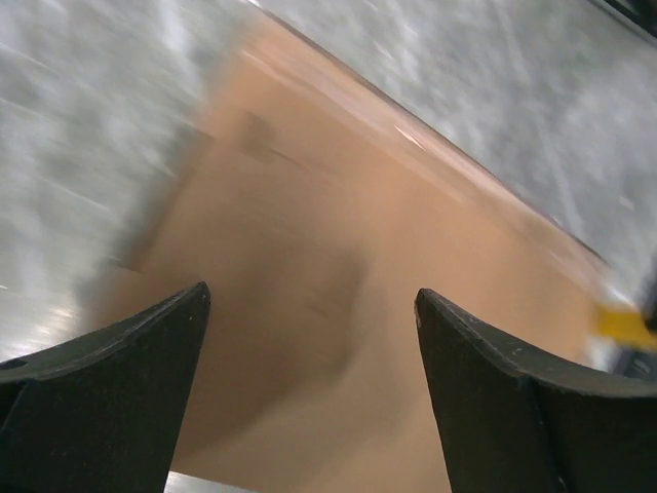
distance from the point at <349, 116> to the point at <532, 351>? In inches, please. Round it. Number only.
8
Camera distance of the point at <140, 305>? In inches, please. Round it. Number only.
8
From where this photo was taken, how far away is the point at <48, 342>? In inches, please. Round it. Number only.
7
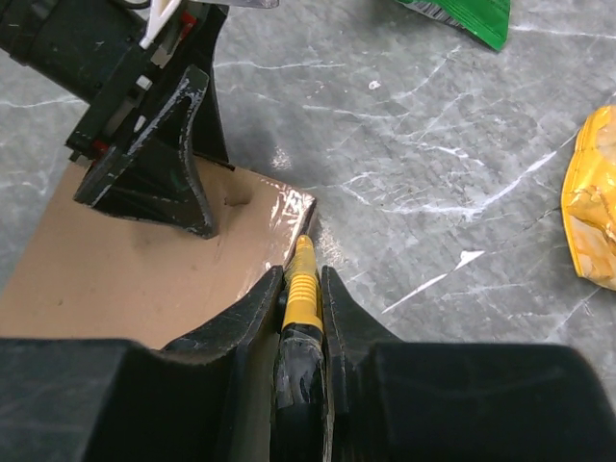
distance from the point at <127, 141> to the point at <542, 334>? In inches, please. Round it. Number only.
13
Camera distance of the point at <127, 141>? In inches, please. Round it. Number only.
8
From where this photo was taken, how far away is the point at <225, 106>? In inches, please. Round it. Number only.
14
